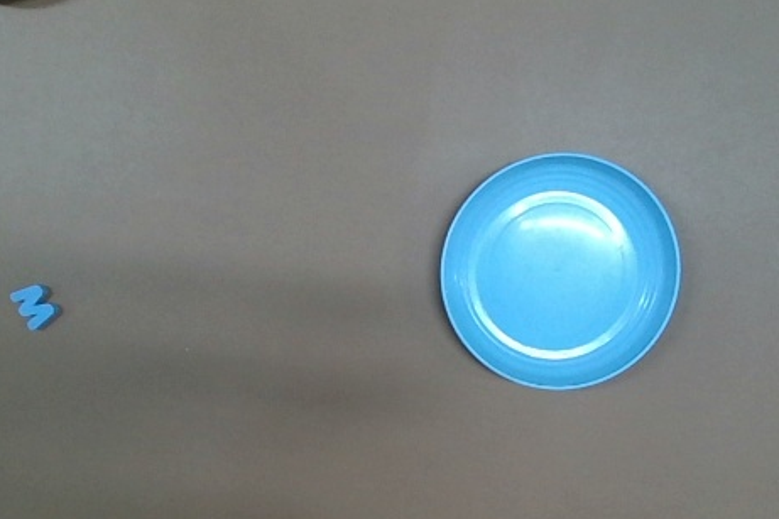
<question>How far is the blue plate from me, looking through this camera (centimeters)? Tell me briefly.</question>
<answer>Approximately 55.6 cm.</answer>
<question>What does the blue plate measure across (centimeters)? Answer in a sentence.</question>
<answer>It's about 19.6 cm across.</answer>
